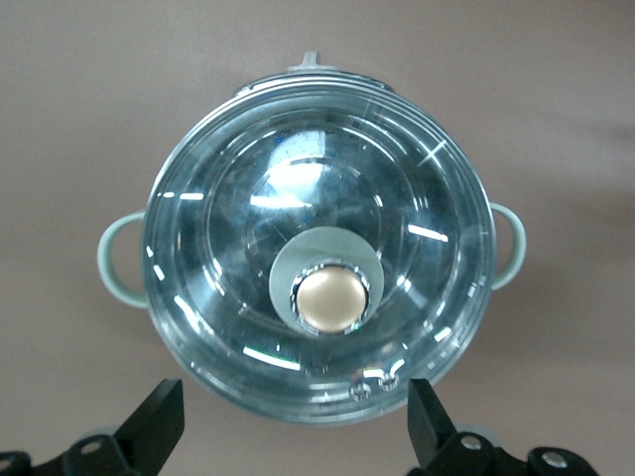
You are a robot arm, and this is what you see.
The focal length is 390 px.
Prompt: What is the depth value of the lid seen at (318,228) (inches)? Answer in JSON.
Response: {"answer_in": 9.1}

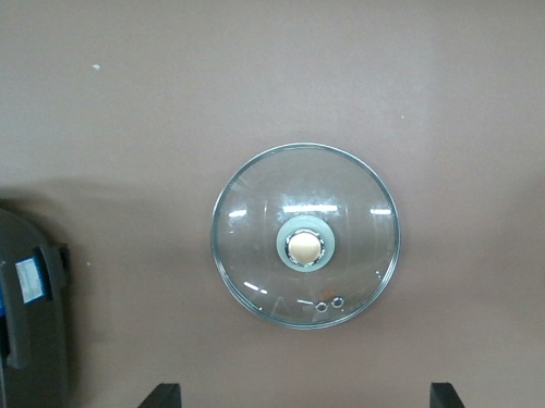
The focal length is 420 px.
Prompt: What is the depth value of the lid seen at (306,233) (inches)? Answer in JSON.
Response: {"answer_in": 19.0}

